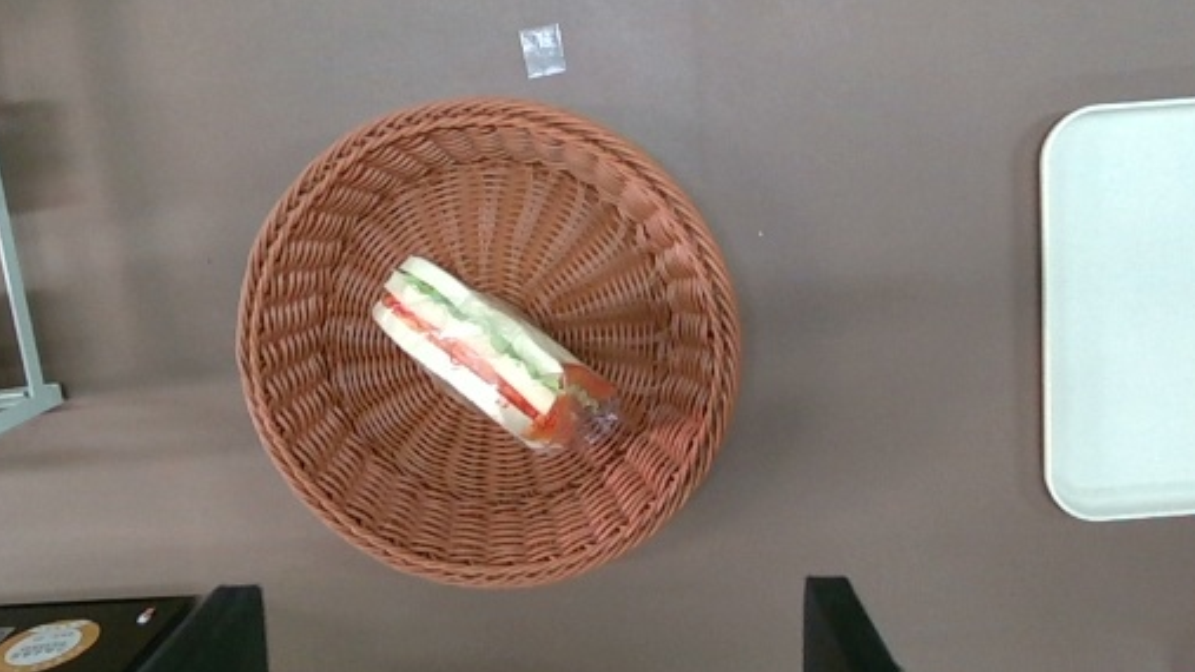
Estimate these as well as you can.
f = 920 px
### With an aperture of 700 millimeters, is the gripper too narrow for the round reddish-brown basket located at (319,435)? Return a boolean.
false

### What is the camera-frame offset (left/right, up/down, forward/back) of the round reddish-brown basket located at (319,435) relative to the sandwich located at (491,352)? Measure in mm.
left by 116 millimeters, down by 59 millimeters and forward by 78 millimeters

